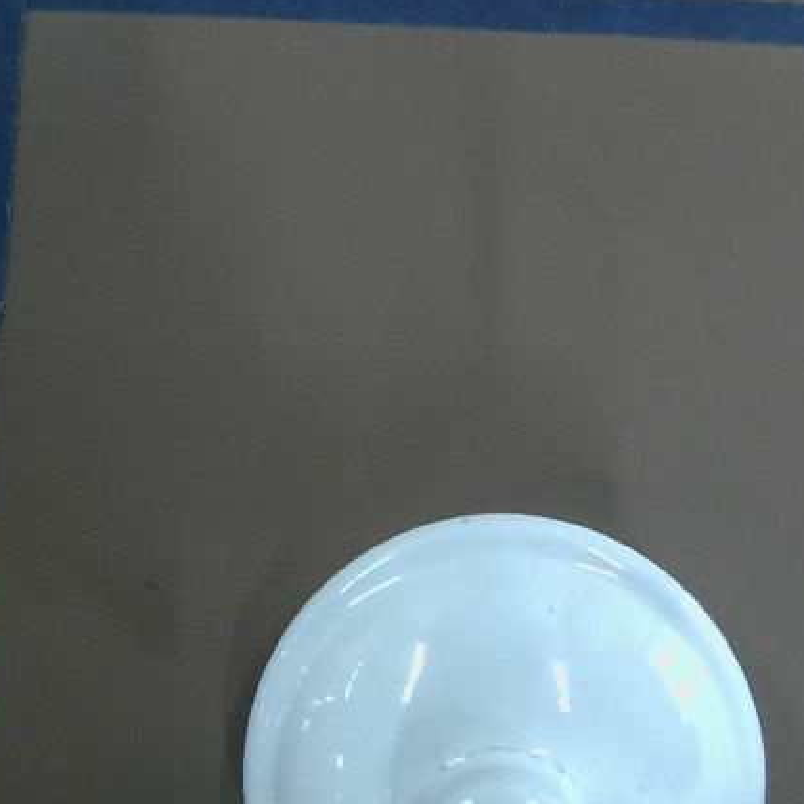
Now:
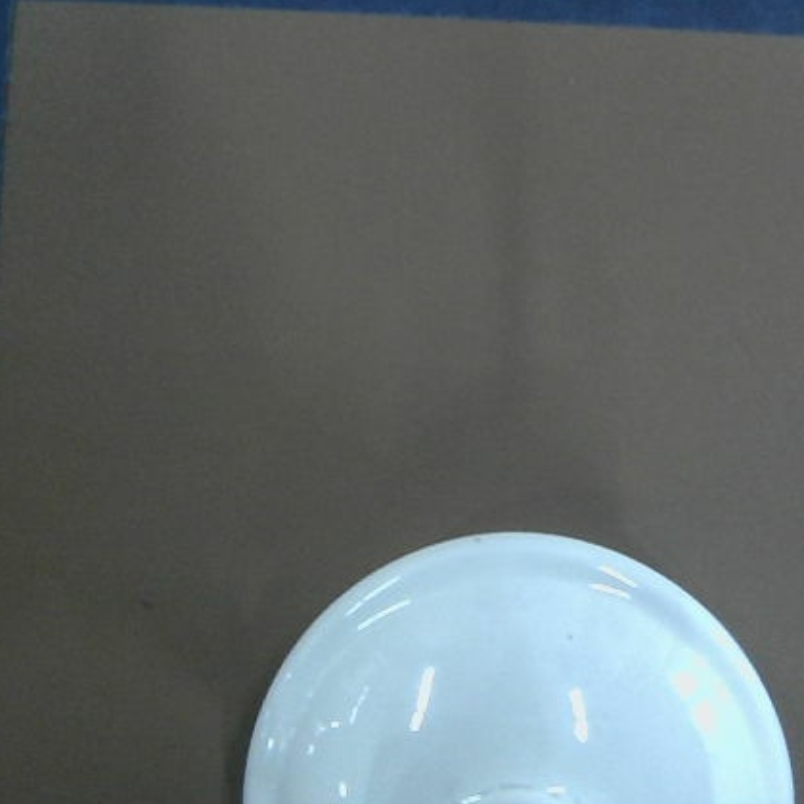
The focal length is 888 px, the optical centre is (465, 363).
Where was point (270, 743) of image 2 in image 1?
[268, 718]
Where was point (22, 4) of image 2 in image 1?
[32, 15]
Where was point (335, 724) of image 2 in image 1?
[330, 698]
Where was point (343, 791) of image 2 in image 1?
[339, 762]
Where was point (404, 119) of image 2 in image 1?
[396, 123]
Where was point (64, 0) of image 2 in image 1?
[72, 11]
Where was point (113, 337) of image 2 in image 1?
[120, 331]
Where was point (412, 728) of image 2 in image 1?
[404, 700]
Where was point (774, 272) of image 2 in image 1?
[746, 268]
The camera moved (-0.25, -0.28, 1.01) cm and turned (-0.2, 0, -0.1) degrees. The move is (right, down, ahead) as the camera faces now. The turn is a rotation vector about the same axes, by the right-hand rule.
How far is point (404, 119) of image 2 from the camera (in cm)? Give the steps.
In image 1: (396, 123)
Lens distortion: small
Without the rotation = (396, 123) rotated by (0.2, 0, 0.1) degrees = (396, 120)
Parallax in x = 396 - 404 = -8 px, too small to triangulate
Depth by eye ≈ 19.0 cm
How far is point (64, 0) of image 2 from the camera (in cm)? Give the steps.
In image 1: (72, 11)
Lens distortion: small
Without the rotation = (72, 11) rotated by (0.2, 0, 0.1) degrees = (72, 7)
Parallax in x = 72 - 64 = 8 px, too small to triangulate
Depth by eye ≈ 19.3 cm
